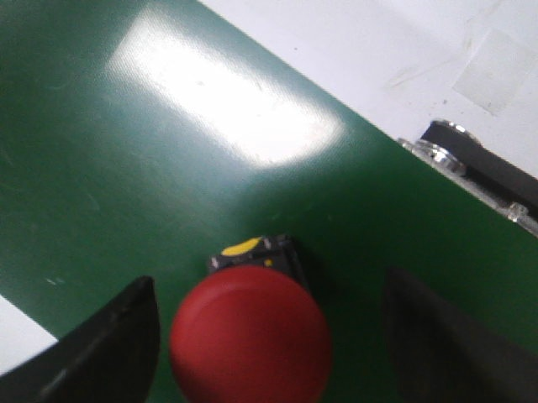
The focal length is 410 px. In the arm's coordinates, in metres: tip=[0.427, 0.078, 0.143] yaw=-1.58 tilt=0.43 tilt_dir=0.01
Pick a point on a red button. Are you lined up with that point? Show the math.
Red button: pixel (251, 340)
Going straight down, the gripper lands at: (276, 305)
Offset right in the image ≈ -0.006 m
Offset up in the image ≈ -0.005 m
Image right, in the arm's axes = (cos(yaw), sin(yaw)) = (cos(-1.58), sin(-1.58)) = (-0.009, -1.000)
Image up, in the arm's axes = (-sin(yaw), cos(yaw)) = (1.000, -0.009)
Move = offset right * image right + offset up * image up = -0.006 * (-0.009, -1.000) + (-0.005) * (1.000, -0.009) = (-0.005, 0.006) m
Target = tip + move = (0.427, 0.078) + (-0.005, 0.006) = (0.422, 0.084) m
Distance to move = sqrt((-0.005)^2 + 0.006^2) = 0.008 m
Lined up (within 0.02 m)? 0.008 < 0.02, so yes
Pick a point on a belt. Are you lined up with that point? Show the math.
Belt: pixel (127, 151)
Going straight down, the gripper lands at: (276, 305)
Offset right in the image ≈ -0.059 m
Offset up in the image ≈ 0.053 m
Image right, in the arm's axes = (cos(yaw), sin(yaw)) = (cos(-1.58), sin(-1.58)) = (-0.009, -1.000)
Image up, in the arm's axes = (-sin(yaw), cos(yaw)) = (1.000, -0.009)
Move = offset right * image right + offset up * image up = -0.059 * (-0.009, -1.000) + 0.053 * (1.000, -0.009) = (0.054, 0.059) m
Target = tip + move = (0.427, 0.078) + (0.054, 0.059) = (0.481, 0.137) m
Distance to move = sqrt(0.054^2 + 0.059^2) = 0.080 m
Lined up (within 0.02 m)? 0.080 >= 0.02, so no
